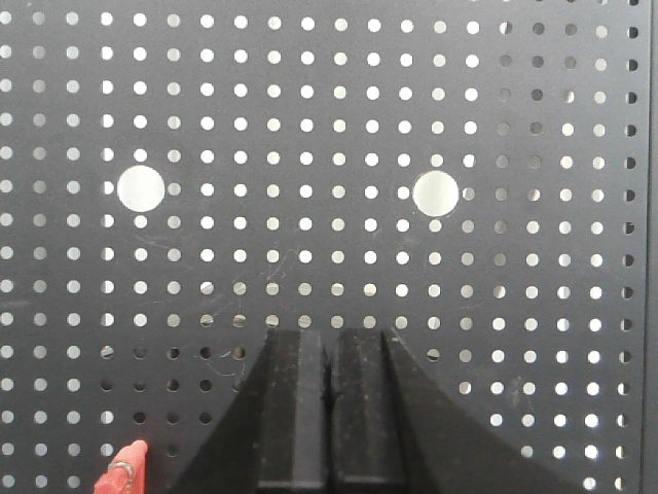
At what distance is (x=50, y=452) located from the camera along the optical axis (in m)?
0.249

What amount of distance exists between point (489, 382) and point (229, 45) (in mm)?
207

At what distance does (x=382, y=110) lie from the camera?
9.88 inches

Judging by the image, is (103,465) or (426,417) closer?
(426,417)

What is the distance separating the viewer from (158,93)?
0.250 meters

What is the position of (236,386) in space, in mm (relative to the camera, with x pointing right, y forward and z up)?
(-44, 249, -76)

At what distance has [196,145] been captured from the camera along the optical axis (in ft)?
0.822

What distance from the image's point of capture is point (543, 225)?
25.3 cm

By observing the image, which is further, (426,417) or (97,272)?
(97,272)

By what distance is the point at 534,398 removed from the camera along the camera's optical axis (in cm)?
25.1

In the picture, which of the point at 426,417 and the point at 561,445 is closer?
the point at 426,417

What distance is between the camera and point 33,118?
25.0 centimetres

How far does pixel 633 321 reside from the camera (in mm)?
254

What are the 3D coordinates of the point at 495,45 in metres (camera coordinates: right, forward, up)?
(0.083, 0.254, 0.091)

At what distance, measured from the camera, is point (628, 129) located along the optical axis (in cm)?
25.8

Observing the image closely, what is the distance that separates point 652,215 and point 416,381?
0.221 meters

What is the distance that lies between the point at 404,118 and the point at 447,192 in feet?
0.138

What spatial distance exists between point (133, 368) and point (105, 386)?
16 mm

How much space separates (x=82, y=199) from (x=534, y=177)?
221 millimetres

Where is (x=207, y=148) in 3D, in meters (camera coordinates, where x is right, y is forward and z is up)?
(-0.059, 0.251, 0.040)

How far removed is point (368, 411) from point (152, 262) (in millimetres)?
188
